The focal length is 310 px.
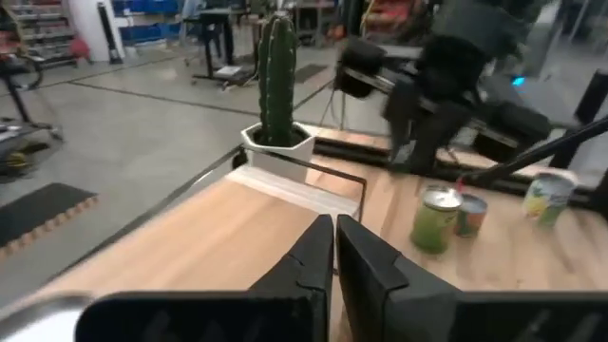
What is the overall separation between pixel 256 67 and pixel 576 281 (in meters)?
4.926

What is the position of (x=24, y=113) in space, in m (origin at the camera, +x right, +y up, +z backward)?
(-2.617, 0.561, -2.820)

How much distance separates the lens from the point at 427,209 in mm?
495

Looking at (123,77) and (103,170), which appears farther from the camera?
(123,77)

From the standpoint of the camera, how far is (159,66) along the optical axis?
17.642 feet

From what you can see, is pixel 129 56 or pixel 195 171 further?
pixel 129 56

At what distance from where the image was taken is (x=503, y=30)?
22.6 cm

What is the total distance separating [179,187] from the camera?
2.244 meters

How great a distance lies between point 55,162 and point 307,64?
4.247 m

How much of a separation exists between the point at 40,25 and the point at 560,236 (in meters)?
6.529

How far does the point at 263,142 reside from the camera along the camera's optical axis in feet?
1.950

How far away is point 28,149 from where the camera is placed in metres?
2.620

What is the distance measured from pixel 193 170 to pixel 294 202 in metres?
2.256

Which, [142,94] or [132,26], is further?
[132,26]

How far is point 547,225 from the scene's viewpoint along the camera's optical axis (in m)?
0.591

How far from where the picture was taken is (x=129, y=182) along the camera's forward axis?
228.3 centimetres

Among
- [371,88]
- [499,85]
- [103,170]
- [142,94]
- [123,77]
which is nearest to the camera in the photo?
[371,88]

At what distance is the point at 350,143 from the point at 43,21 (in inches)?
238.19

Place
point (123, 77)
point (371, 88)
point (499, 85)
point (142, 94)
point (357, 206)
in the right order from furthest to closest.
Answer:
1. point (123, 77)
2. point (142, 94)
3. point (499, 85)
4. point (357, 206)
5. point (371, 88)

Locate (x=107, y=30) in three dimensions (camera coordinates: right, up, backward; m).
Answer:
(-3.426, 2.466, -5.242)

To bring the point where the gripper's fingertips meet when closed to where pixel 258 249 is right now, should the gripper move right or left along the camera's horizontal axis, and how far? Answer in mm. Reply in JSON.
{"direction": "left", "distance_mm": 61}

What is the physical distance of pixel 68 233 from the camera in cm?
180.5

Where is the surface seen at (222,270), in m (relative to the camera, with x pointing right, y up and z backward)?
(-0.082, -0.094, -0.301)

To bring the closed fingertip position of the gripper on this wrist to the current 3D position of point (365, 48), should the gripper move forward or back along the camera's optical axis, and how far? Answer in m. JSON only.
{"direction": "forward", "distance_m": 0.171}

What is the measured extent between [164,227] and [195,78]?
504.1 centimetres

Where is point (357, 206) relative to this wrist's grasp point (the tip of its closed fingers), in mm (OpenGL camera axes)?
(54, -22, -282)

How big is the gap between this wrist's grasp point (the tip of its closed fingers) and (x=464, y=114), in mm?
204
